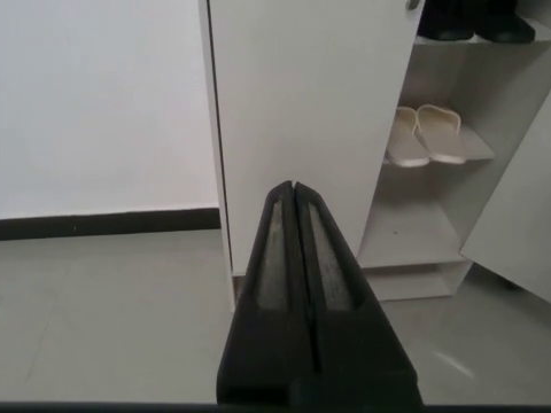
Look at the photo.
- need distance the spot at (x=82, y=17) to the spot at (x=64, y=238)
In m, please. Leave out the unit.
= 0.506
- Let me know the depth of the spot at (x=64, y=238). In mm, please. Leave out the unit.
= 865
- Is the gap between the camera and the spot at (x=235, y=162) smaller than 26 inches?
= yes
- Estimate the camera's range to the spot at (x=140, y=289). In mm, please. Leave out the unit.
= 781
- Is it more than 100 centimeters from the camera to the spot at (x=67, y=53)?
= no
